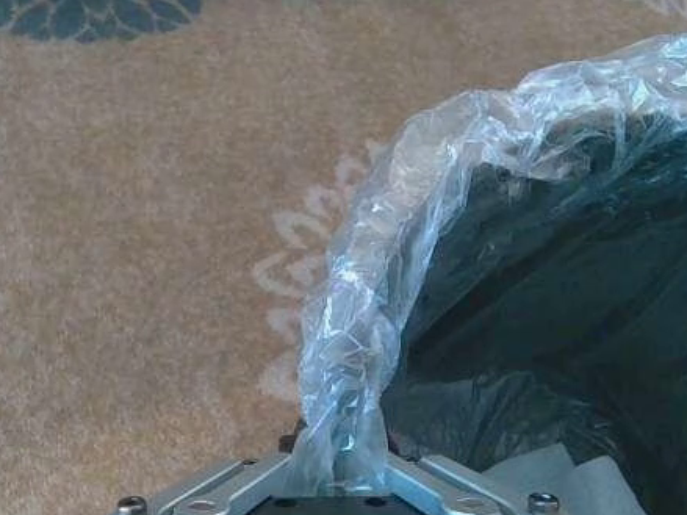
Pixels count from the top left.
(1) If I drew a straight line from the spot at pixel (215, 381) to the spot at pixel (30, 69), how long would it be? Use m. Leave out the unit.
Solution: 0.357
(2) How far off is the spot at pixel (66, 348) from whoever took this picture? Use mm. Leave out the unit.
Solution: 454
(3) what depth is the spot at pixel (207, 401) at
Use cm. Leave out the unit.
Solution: 46.4
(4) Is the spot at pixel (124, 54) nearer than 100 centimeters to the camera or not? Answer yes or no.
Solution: yes
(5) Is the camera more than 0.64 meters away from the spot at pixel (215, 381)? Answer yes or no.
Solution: no
